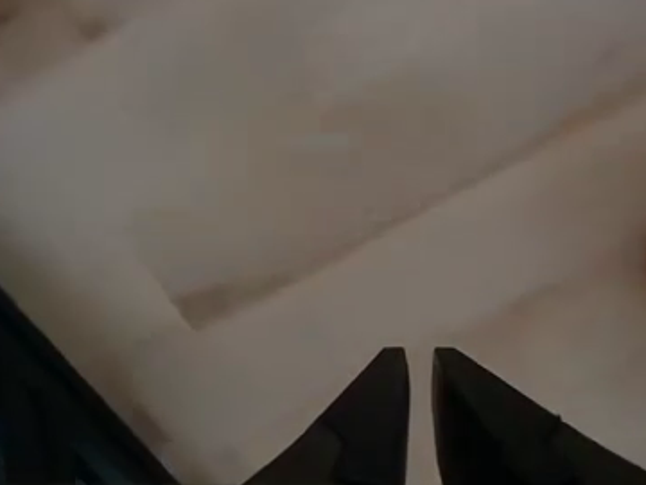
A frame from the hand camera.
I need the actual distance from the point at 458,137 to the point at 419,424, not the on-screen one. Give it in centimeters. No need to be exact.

Around 12 cm

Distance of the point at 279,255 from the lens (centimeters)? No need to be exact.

Around 20 cm

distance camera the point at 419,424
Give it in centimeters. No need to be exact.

Around 23 cm

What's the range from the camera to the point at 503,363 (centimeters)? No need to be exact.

Around 22 cm

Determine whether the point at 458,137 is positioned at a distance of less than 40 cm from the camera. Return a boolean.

True

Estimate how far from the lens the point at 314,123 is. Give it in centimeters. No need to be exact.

Around 19 cm

